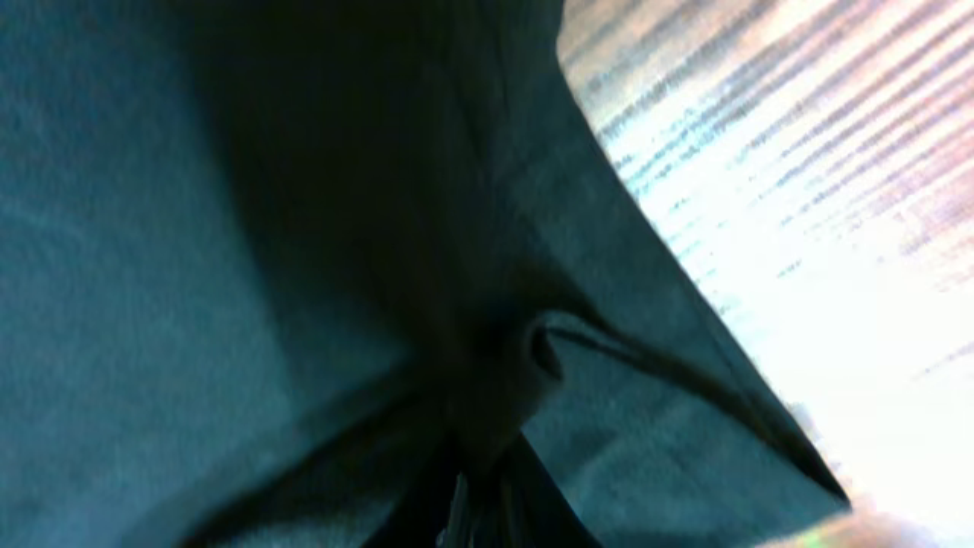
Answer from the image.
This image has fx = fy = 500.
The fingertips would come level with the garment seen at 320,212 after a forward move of 1.0 cm.
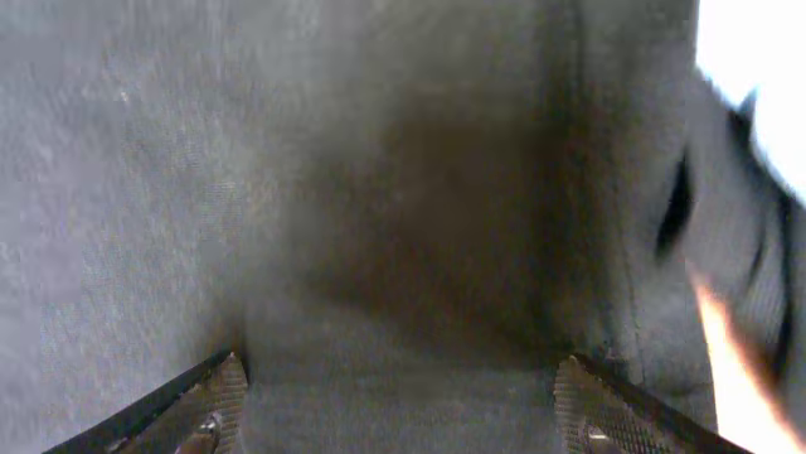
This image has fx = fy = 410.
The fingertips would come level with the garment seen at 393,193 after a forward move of 1.1 cm.
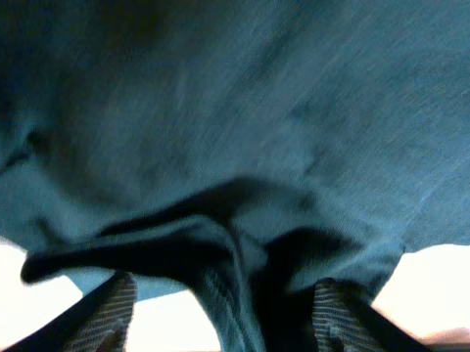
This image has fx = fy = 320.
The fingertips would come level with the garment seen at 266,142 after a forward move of 2.6 cm.
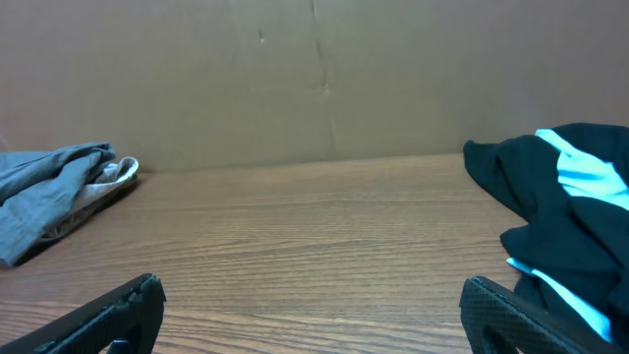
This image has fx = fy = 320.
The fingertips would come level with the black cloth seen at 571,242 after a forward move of 18.3 cm.
